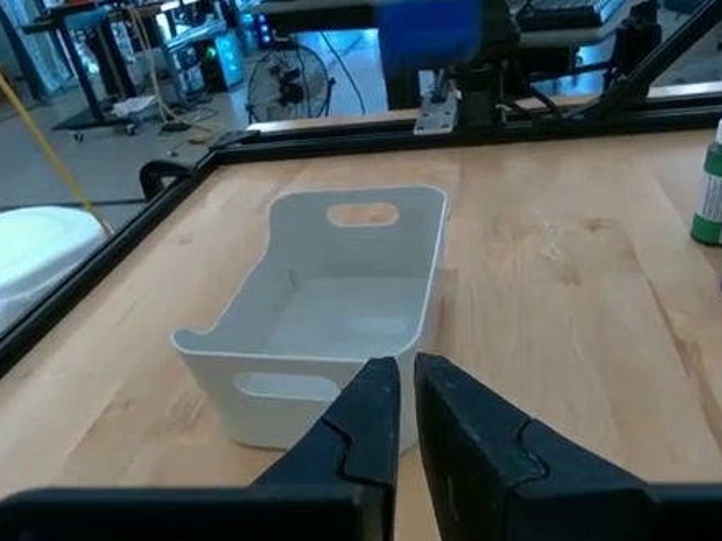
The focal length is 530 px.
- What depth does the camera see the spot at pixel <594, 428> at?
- The spot at pixel <594, 428> sits 30cm from the camera.
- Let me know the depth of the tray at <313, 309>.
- The z-distance from the camera to the tray at <313, 309> is 44cm.
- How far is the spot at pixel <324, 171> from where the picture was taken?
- The spot at pixel <324, 171> has a depth from the camera of 71cm.
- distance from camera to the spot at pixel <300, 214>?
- Along the camera's viewing axis, the spot at pixel <300, 214> is 45cm out.
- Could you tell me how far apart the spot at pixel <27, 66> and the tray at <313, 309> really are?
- A straight line from the spot at pixel <27, 66> to the tray at <313, 309> would be 506cm long.
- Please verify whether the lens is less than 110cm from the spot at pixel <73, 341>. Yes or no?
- Yes
